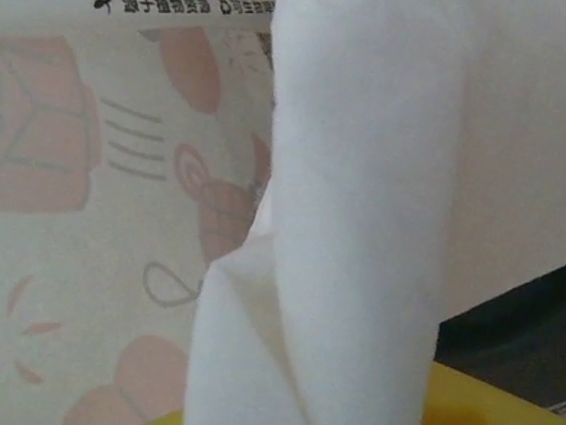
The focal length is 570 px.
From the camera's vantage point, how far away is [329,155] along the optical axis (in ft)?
0.210

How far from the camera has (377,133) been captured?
0.211 ft

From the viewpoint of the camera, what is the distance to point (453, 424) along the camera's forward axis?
7.2cm

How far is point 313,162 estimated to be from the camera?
6.4 cm

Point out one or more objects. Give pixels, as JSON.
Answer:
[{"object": "folded white napkin", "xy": [461, 102]}, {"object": "black round lid", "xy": [540, 342]}, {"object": "paper-wrapped straw", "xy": [66, 3]}]

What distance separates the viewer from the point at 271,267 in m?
0.067

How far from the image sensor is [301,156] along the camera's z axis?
0.214 feet

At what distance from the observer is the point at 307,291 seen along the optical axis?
0.203ft

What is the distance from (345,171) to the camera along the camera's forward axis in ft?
0.208
